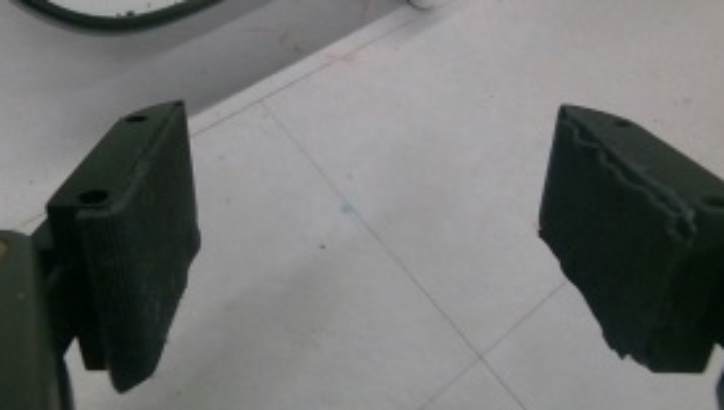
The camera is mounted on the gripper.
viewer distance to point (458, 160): 16.4 cm
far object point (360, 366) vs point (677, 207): point (360, 366)
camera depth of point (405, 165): 16.0 cm
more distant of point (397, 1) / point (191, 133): point (397, 1)
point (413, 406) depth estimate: 12.8 cm
